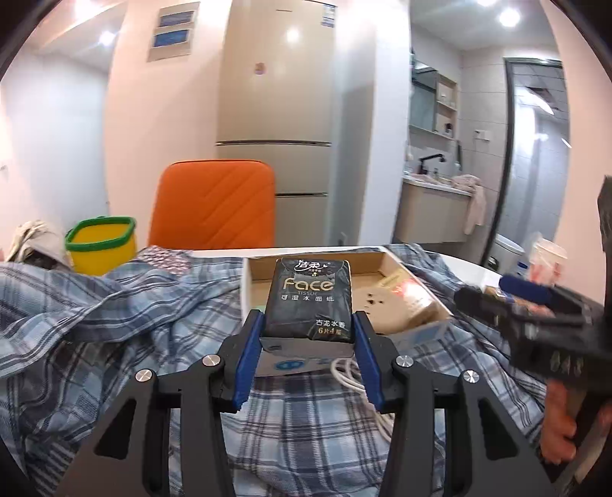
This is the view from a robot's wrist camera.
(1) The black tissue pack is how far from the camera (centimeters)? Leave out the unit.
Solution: 11.7
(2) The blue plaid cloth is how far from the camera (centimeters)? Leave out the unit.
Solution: 23.0
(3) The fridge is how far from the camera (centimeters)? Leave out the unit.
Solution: 77.9
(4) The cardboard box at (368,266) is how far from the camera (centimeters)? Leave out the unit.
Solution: 40.3
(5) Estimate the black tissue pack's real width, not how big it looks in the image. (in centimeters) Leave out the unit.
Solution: 4.5
